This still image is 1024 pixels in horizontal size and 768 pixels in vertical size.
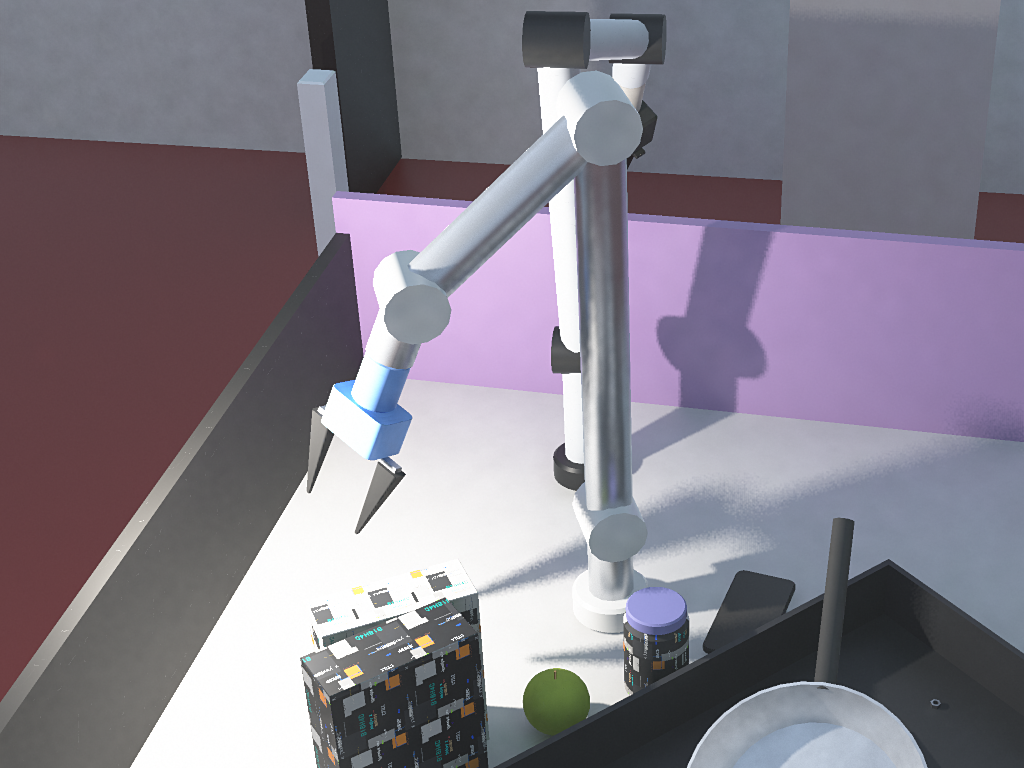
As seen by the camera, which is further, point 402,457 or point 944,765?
point 402,457

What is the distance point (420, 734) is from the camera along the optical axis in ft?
5.473

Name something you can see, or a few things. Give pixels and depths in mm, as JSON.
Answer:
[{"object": "phone", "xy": [748, 607], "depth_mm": 1967}]

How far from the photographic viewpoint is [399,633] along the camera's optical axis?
5.412ft

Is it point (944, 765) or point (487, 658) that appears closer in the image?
point (944, 765)

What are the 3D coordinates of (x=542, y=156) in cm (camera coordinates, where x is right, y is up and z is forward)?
(2.9, 21.9, 164.0)

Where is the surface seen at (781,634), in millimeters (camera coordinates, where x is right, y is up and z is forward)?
(293, -272, 1855)

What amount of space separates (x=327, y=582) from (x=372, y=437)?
0.372 metres

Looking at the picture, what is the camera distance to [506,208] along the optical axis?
1.655 meters

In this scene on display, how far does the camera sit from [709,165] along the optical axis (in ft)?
14.557

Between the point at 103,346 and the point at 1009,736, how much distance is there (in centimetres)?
258.5

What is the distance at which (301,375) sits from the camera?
7.186ft

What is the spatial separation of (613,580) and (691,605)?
0.115 metres

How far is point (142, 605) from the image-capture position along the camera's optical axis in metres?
1.801

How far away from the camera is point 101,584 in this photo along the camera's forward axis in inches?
67.38

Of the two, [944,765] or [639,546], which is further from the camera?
[639,546]

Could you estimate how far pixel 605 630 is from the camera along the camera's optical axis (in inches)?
76.68

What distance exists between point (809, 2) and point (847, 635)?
2.116 m
